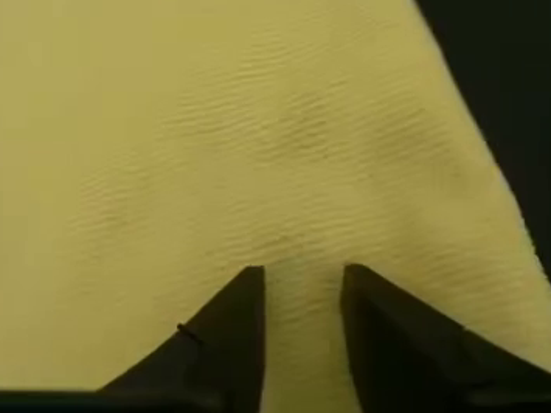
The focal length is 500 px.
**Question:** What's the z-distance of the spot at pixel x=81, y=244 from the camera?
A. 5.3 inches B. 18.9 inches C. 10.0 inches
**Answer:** A

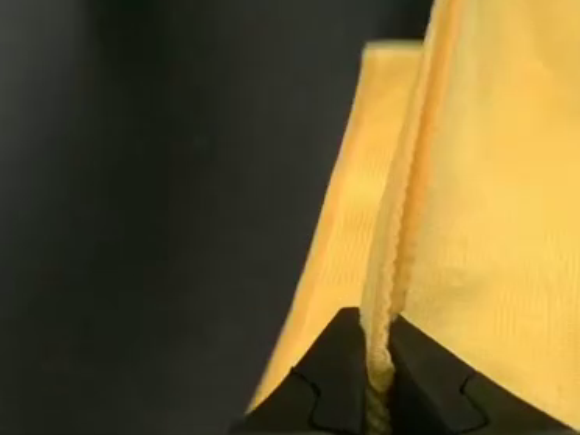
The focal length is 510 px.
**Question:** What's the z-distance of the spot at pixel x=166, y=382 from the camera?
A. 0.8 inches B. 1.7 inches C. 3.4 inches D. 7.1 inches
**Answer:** D

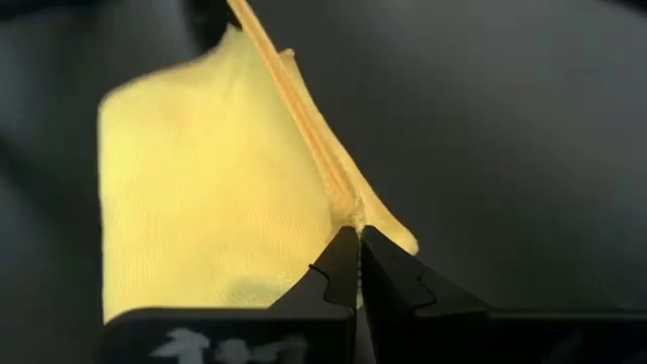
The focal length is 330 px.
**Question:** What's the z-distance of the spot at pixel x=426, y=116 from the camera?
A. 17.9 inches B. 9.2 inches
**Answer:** B

